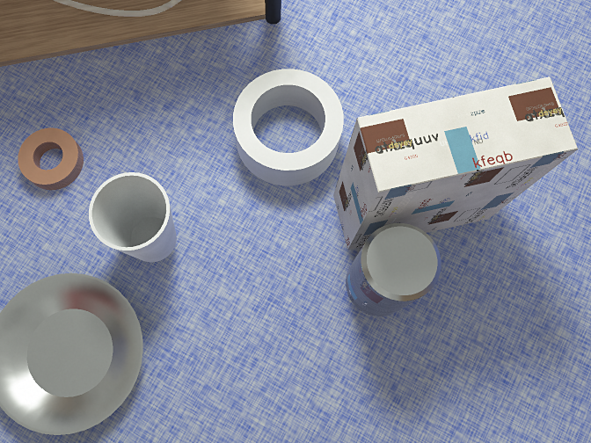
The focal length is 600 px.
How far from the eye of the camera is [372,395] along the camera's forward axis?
58.7 centimetres

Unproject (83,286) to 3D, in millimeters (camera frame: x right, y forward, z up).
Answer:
(-213, 589, -65)

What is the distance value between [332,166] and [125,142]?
0.229 metres

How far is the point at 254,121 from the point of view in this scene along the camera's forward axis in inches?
25.47

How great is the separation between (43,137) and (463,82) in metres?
0.465

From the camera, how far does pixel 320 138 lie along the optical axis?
60.5cm

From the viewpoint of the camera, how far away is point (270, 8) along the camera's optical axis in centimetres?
66.4

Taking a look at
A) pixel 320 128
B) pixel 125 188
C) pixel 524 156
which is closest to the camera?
pixel 524 156

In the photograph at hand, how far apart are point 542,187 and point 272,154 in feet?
0.950

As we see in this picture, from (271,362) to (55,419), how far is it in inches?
8.37

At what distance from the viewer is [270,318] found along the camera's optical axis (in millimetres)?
603

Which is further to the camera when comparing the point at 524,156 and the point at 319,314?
the point at 319,314

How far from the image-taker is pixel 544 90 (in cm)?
46.3

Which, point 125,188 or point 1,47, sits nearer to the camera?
point 125,188

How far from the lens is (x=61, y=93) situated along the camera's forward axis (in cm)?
66.1

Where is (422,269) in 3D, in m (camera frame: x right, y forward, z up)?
(0.104, 0.497, -0.039)

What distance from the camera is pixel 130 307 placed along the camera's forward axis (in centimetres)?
58.1
